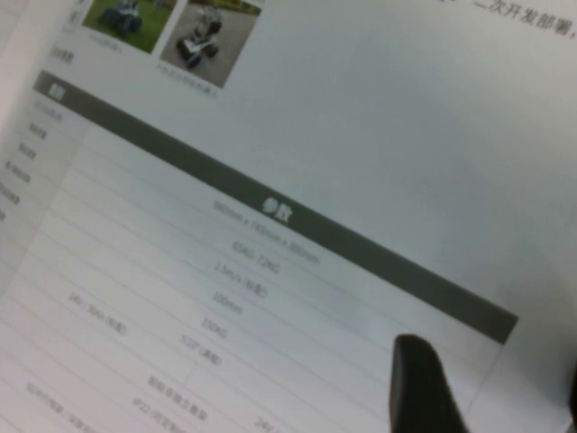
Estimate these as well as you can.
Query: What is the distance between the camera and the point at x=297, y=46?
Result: 162mm.
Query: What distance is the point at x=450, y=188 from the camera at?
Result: 143mm.
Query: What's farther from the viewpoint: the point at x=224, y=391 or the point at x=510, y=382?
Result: The point at x=224, y=391.
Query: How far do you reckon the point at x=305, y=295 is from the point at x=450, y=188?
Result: 48mm.
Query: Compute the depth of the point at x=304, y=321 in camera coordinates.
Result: 149mm.
